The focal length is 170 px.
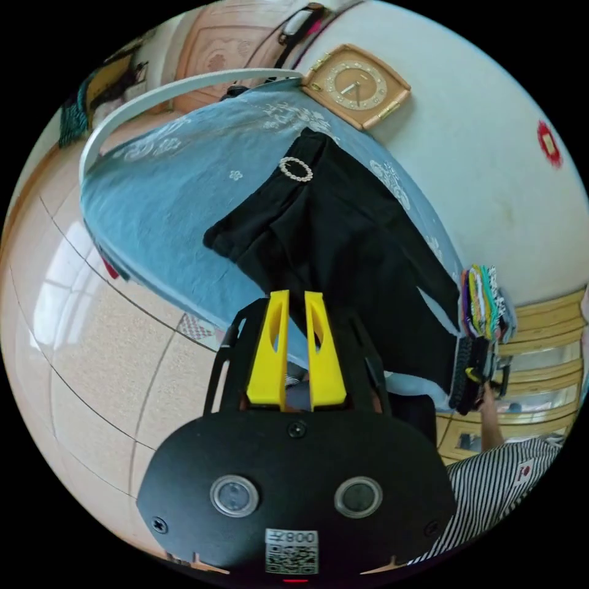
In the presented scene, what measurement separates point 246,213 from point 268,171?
17.7 cm

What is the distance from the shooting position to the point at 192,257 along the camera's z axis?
10.47 inches

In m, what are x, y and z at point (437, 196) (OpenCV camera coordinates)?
(1.042, -0.766, 0.881)

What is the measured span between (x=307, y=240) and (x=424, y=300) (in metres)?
0.615

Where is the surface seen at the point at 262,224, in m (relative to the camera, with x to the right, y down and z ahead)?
(-0.059, -0.129, 0.277)

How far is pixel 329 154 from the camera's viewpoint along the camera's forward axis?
0.406 metres

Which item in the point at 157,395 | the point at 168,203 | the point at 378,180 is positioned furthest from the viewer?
the point at 157,395

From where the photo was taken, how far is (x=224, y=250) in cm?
25.9

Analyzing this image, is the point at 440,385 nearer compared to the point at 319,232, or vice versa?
the point at 319,232

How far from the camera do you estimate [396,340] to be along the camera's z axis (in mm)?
469

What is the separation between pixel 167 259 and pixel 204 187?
0.548 feet

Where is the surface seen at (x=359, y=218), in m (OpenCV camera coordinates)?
(0.169, -0.220, 0.424)

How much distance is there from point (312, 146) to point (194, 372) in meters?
1.199

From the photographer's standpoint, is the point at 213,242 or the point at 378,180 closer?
the point at 213,242

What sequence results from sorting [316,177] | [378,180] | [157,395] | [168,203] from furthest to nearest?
[157,395], [378,180], [316,177], [168,203]

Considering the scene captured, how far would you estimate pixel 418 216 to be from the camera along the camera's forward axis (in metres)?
0.774

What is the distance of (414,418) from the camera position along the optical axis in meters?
0.517

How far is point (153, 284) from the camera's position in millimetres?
281

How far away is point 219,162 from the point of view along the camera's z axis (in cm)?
30.0

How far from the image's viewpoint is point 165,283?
10.27 inches

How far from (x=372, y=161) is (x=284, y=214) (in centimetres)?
73.8

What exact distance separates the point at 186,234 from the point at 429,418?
1007mm

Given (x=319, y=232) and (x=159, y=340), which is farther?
(x=159, y=340)
